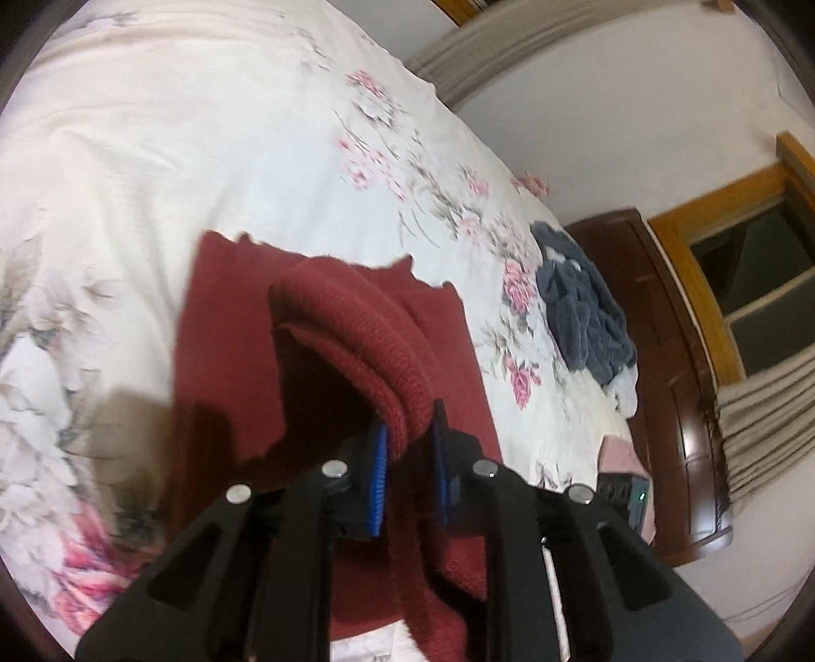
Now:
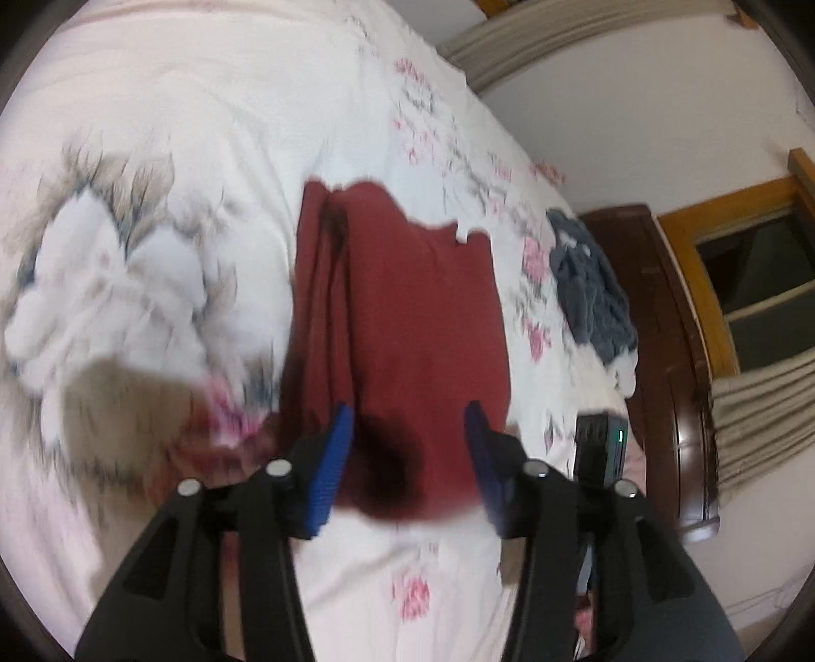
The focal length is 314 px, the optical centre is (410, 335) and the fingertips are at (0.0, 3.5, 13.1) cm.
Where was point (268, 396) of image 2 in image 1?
[146, 528]
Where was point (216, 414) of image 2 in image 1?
[91, 551]
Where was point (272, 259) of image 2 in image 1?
[141, 349]
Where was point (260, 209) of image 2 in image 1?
[128, 285]
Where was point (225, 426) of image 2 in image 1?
[103, 561]
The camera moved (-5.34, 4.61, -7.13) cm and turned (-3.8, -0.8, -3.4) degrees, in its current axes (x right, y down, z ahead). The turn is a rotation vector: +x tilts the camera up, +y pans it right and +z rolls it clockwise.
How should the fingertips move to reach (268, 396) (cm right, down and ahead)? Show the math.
Same point in image 1: (146, 528)
Lens distortion: too large to triangulate
Estimated depth ≈ 16.8 cm
Right of the camera ≈ -8.3 cm
Down from the camera ≈ 3.6 cm
Offset = (right, down, depth) − fingertips = (-8.3, 3.6, 16.8) − (0.0, 3.5, 13.1) = (-8.3, 0.1, 3.7) cm
Between the fingers? no
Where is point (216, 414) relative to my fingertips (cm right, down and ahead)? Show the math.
Same point in image 1: (91, 551)
Lens distortion: too large to triangulate
Estimated depth ≈ 13.3 cm
Right of the camera ≈ -9.8 cm
Down from the camera ≈ 4.0 cm
Offset = (right, down, depth) − fingertips = (-9.8, 4.0, 13.3) − (0.0, 3.5, 13.1) = (-9.8, 0.5, 0.2) cm
Between the fingers? no
